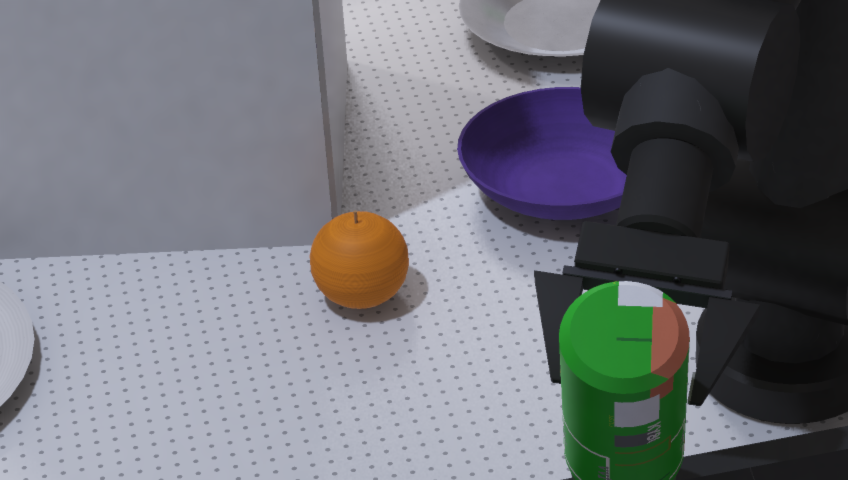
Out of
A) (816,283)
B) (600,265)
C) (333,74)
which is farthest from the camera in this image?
(333,74)

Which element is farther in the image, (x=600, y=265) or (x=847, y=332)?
(x=847, y=332)

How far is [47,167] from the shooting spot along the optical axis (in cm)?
173.0

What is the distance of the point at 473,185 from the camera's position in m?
1.828

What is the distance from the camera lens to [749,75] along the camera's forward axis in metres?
1.351

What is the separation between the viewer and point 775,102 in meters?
1.408

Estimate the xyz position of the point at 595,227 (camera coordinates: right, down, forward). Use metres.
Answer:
(0.099, -0.007, 1.340)

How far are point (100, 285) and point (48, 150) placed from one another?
110 millimetres

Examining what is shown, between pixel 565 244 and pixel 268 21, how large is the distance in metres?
0.289

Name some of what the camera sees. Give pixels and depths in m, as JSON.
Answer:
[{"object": "bowl", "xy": [542, 156], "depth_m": 1.848}]

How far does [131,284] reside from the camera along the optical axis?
1746mm

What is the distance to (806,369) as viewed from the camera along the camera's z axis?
61.79 inches

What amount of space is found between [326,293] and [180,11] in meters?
0.229

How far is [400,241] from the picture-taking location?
5.528ft

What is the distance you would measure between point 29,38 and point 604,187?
1.511 feet

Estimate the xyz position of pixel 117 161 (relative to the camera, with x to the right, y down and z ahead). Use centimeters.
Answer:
(-22.9, -5.9, 172.8)

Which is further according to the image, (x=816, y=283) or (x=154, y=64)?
(x=154, y=64)

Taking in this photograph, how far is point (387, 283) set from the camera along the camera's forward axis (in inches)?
65.95
